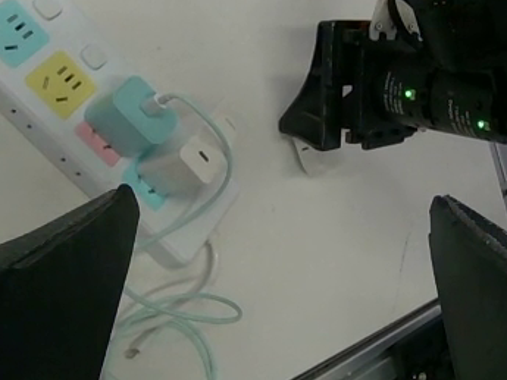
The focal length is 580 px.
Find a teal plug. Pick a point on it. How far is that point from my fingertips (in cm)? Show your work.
Where the fingertips would meet: pixel (280, 205), depth ≈ 14.9 cm
Teal plug: pixel (118, 118), depth ≈ 34.5 cm
Forward = object depth - fingertip depth = 34.5 - 14.9 = 19.6 cm
Right of the fingertips ≈ -10.5 cm
Down from the fingertips ≈ -2.9 cm
Distance = √(forward² + right² + down²) = √(19.6² + (-10.5)² + (-2.9)²) = 22.4 cm
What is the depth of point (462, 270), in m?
0.120
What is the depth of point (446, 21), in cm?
33.8
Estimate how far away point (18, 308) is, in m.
0.090
